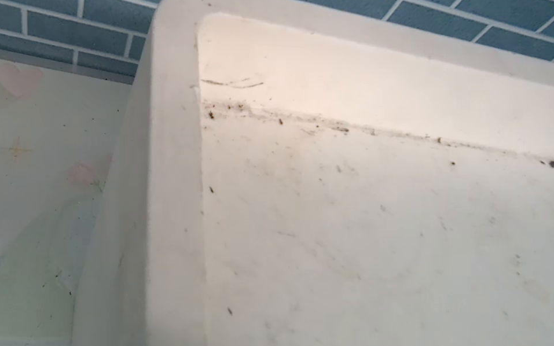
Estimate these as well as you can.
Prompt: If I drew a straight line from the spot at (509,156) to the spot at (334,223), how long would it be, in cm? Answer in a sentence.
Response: The spot at (509,156) and the spot at (334,223) sit about 10.9 cm from each other.

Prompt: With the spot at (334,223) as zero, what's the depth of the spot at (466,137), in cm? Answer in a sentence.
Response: How much farther the spot at (466,137) is than the spot at (334,223) from the camera: 4.8 cm.

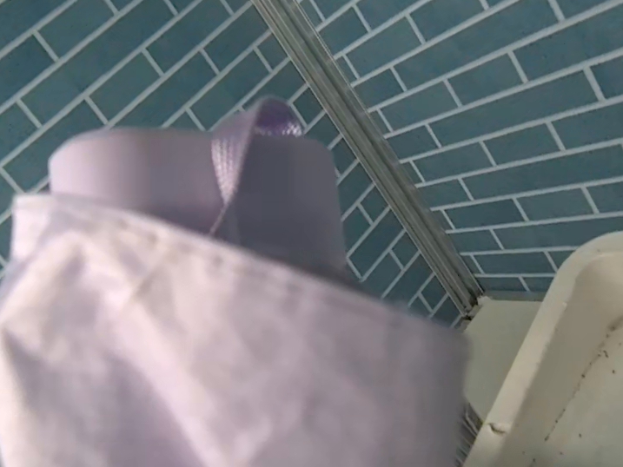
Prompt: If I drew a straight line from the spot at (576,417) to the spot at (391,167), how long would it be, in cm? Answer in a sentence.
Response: The spot at (576,417) and the spot at (391,167) sit about 60.6 cm from each other.

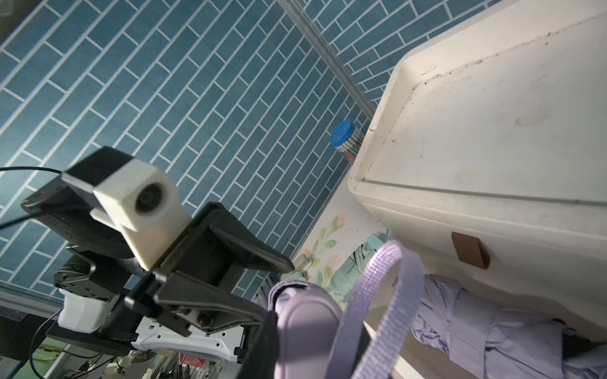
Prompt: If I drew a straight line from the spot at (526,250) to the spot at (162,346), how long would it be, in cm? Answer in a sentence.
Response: The spot at (526,250) and the spot at (162,346) sit about 55.2 cm from each other.

